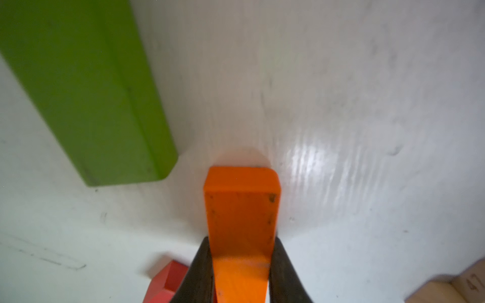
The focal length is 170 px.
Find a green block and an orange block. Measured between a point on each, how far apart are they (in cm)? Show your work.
Green block: at (88, 107), depth ≈ 4.8 cm
Orange block: at (241, 191), depth ≈ 6.0 cm
Difference across the image ≈ 5.0 cm
Depth difference = 6.0 − 4.8 = 1.2 cm
Total distance = √(difference across the image² + depth difference²) = √(5.0² + 1.2²) = 5.1 cm
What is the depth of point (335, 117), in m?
0.06
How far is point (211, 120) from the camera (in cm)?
6.1
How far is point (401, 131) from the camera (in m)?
0.06
